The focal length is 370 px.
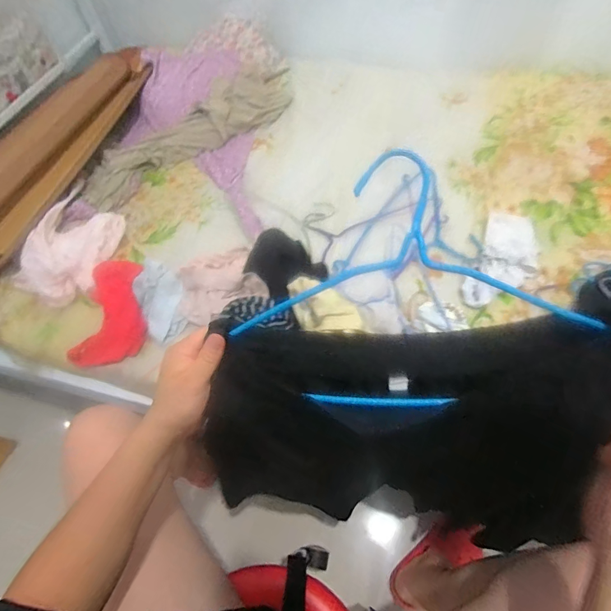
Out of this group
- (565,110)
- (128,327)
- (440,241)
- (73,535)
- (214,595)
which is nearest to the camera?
(73,535)

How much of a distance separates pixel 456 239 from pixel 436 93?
0.589m

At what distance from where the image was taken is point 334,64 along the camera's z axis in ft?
4.284

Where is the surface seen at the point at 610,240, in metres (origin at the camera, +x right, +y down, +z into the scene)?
(0.632, -0.134, 0.768)

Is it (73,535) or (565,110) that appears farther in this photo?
(565,110)

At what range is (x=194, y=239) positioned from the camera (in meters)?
0.836

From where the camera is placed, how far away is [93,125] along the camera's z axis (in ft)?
3.467

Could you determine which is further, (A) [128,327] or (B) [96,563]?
(A) [128,327]

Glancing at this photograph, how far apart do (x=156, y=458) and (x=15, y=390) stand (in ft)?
4.193

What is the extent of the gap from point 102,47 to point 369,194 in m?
1.315

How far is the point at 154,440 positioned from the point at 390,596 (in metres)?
0.754

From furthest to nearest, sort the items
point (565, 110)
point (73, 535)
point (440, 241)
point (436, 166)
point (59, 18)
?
point (59, 18), point (565, 110), point (436, 166), point (440, 241), point (73, 535)

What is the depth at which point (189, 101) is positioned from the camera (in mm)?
1080

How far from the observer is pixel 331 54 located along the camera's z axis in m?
1.296

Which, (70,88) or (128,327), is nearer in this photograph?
(128,327)

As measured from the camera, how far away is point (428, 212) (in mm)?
837

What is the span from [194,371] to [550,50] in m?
1.400

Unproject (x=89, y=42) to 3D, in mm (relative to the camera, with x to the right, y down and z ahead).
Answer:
(-809, -983, 1386)

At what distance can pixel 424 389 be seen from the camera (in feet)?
1.290

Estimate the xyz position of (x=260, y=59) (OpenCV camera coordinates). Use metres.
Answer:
(-0.142, -0.782, 1.178)

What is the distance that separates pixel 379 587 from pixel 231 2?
1799 millimetres

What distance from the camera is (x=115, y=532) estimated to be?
367 millimetres

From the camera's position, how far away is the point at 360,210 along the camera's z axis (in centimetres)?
87.2
